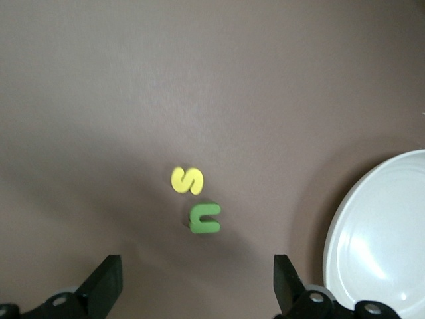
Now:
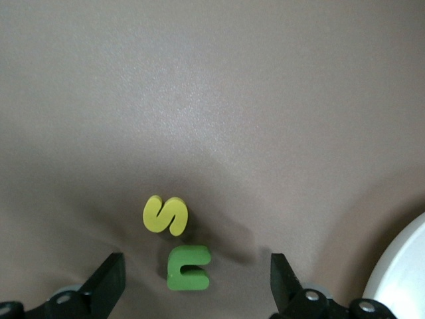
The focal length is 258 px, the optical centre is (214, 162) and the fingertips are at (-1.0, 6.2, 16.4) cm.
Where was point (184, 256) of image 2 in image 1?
[201, 209]
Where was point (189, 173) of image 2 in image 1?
[202, 150]
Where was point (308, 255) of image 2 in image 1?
[289, 206]
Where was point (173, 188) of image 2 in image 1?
[191, 161]
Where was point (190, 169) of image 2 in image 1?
[203, 147]
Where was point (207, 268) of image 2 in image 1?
[218, 216]
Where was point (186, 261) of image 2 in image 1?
[203, 212]
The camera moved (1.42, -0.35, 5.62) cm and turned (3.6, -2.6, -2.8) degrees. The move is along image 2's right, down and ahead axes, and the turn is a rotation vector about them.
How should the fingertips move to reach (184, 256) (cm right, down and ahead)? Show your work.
In image 1: (201, 209)
Lens distortion: small
Without the rotation = (201, 209) rotated by (-3.6, 2.6, 2.8) degrees = (210, 225)
Shift in y = 225 − 256 = -31 px
Pixels from centre = 225 − 162 = 63 px
Depth = (focal length × move down − pixels from centre × move ahead) ÷ shift = (258 × (-0.35) − 63 × 5.62) ÷ (-31) = (-90.3 − 354.06) ÷ (-31) = -444.36 ÷ (-31) = 14.3 cm
Right of the camera = (x − centre x) × depth ÷ focal length = (184 − 214) × 14.3 ÷ 258 = -1.7 cm
Down from the camera = (y − centre y) × depth ÷ focal length = (256 − 162) × 14.3 ÷ 258 = 5.2 cm
From the fingertips = (right, down, depth) − fingertips = (-1.7, 5.2, 14.3) − (-1.0, 6.2, 16.4) = (-0.7, -1.0, -2.1) cm
Between the fingers? maybe
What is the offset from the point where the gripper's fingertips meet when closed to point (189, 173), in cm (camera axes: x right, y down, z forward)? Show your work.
In image 1: (202, 150)
Lens distortion: small
Without the rotation = (202, 150) rotated by (-3.6, 2.6, 2.8) degrees = (214, 166)
Shift in x = 214 − 189 = 25 px
Pixels from centre = 214 − 214 = 0 px
Depth = (focal length × move right − pixels from centre × move ahead) ÷ shift = (258 × 1.42 − 0 × 5.62) ÷ 25 = (366.36 − 0) ÷ 25 = 366.36 ÷ 25 = 14.7 cm
Right of the camera = (x − centre x) × depth ÷ focal length = (189 − 214) × 14.7 ÷ 258 = -1.4 cm
Down from the camera = (y − centre y) × depth ÷ focal length = (173 − 162) × 14.7 ÷ 258 = 0.6 cm
From the fingertips = (right, down, depth) − fingertips = (-1.4, 0.6, 14.7) − (-1.0, 6.2, 16.4) = (-0.4, -5.6, -1.7) cm
Between the fingers? no
